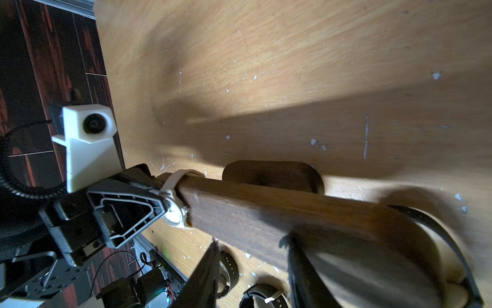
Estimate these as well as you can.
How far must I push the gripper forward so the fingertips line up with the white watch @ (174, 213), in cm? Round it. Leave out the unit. 6
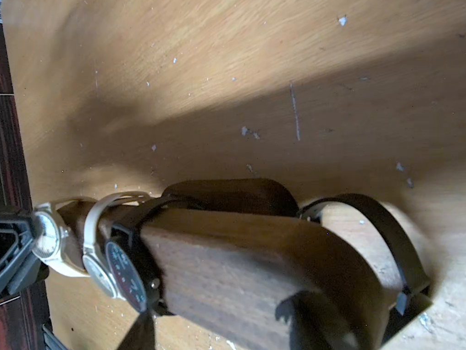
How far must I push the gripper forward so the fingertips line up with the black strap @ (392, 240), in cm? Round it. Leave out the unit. 4
